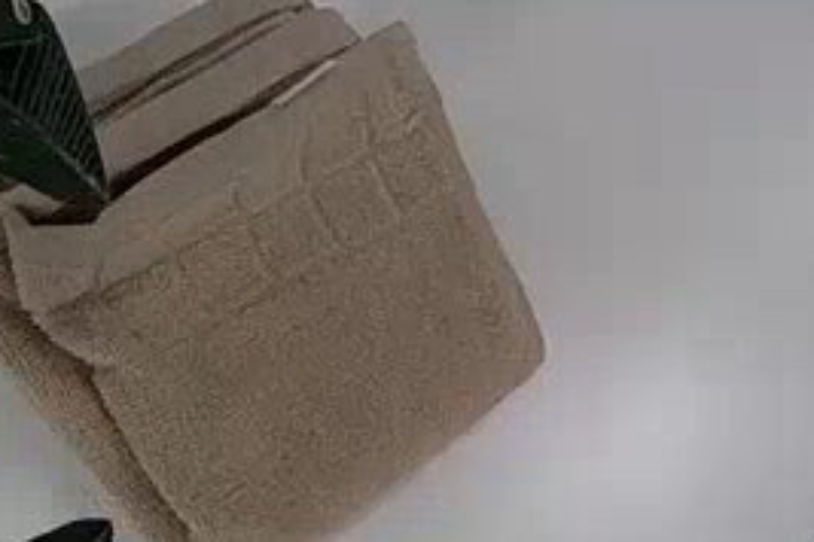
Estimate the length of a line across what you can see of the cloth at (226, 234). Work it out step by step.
Physical size ≈ 19.4 cm
Endpoints: (92, 66), (411, 467)
Apparent size = √((411 − 92)² + (467 − 66)²) = 512 px
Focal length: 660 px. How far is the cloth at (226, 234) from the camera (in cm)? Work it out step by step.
Depth = focal length × physical size ÷ apparent size = 660 × 19.4 ÷ 512 = 25.0 cm
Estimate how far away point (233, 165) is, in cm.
23.3
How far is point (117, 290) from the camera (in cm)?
22.5
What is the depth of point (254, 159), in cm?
23.6
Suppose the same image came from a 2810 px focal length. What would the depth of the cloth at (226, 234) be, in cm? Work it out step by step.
Depth = focal length × physical size ÷ apparent size = 2810 × 19.4 ÷ 512 = 106.5 cm
